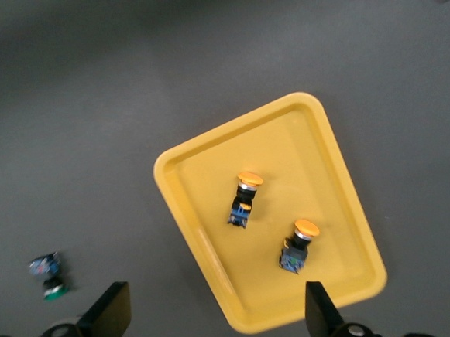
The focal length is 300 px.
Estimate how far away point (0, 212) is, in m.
0.545
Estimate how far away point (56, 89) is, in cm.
47.8
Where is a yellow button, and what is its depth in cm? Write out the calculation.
Pixel: (307, 228)
Opposite edges: (295, 222), (318, 234)
Apparent size = √((318 - 295)² + (234 - 222)²) = 26 px
Real size ≈ 3.9 cm
Distance from the camera = focal length · real size / apparent size = 300 · 3.9 / 26 = 45.0 cm
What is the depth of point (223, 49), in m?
0.433
